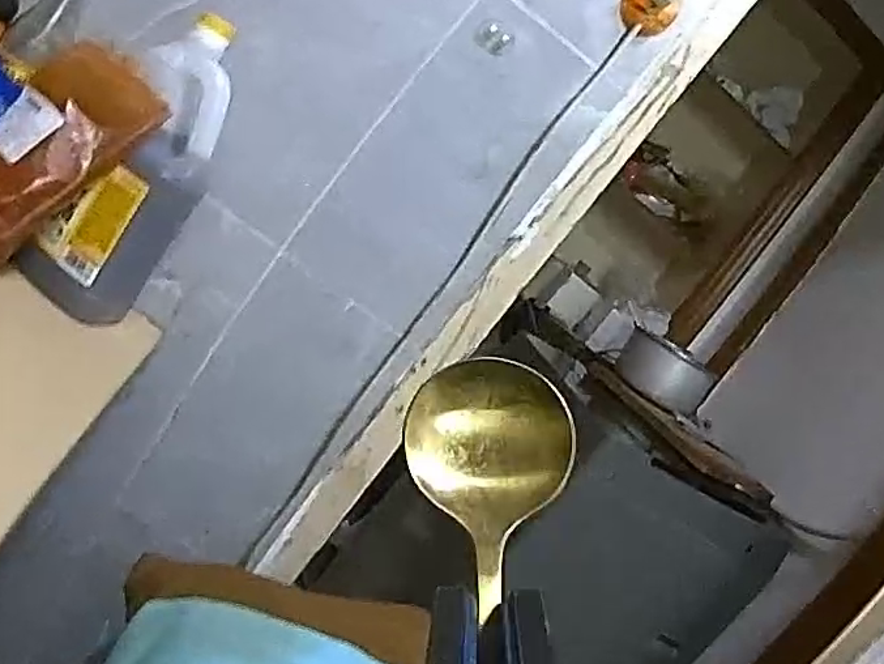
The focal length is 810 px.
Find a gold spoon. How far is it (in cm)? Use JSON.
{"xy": [486, 430], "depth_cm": 13.9}
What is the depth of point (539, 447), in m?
0.139
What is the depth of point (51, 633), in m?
0.760
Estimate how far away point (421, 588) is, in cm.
140.8
